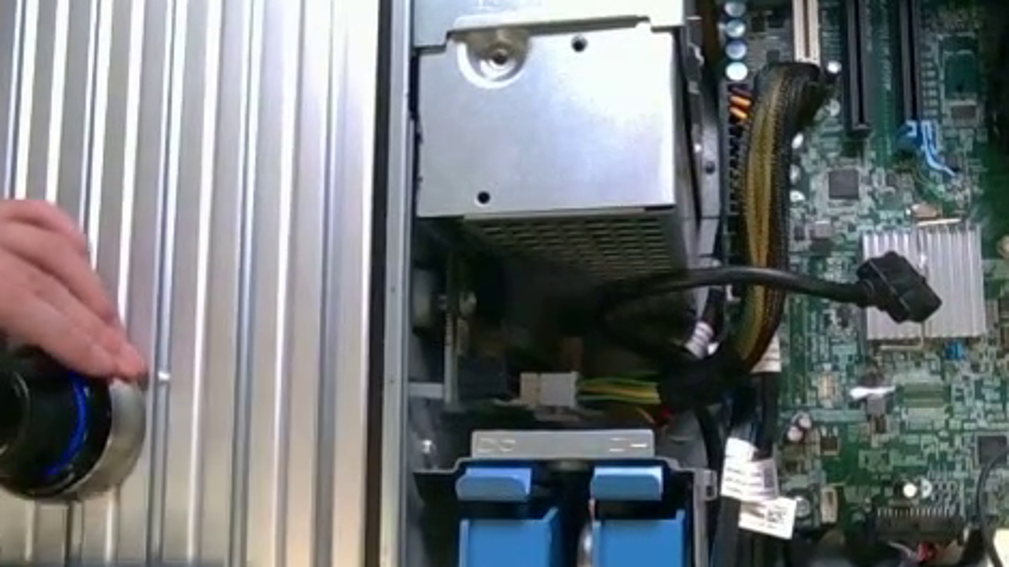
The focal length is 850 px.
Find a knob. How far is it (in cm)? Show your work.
Pixel: (56, 434)
Edges: (11, 488), (56, 363)
Size in pixels = √((56 − 11)² + (488 − 363)²) = 133 px
True size ≈ 5.7 cm
Depth = focal length × true size ÷ size in pixels = 850 × 5.7 ÷ 133 = 36.4 cm
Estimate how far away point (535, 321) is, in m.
0.276
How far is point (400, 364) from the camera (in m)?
0.197
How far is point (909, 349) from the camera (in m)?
0.325
